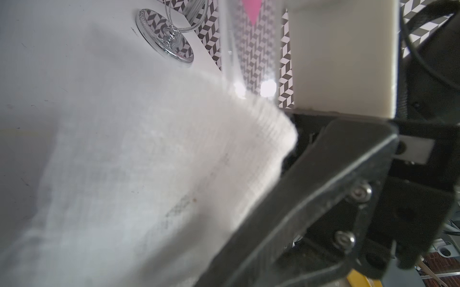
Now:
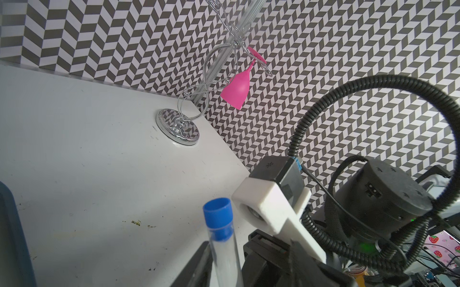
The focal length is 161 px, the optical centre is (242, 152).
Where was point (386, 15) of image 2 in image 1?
out of view
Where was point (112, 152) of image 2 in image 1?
[73, 43]
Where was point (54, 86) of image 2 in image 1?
out of view
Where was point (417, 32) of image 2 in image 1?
out of view
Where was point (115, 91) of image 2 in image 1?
out of view
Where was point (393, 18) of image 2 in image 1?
out of view
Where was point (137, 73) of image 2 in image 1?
out of view
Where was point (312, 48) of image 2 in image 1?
out of view
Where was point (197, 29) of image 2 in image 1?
out of view
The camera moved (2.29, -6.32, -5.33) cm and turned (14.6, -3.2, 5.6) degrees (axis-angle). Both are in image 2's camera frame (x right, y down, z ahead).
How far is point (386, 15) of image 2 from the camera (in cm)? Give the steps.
Same point in image 1: out of view, so can't triangulate
Depth by eye ≈ 51.2 cm
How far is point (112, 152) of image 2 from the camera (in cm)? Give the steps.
Same point in image 1: (73, 43)
Lens distortion: small, but non-square pixels can throw off triangulation
Depth by eye ≈ 34.4 cm
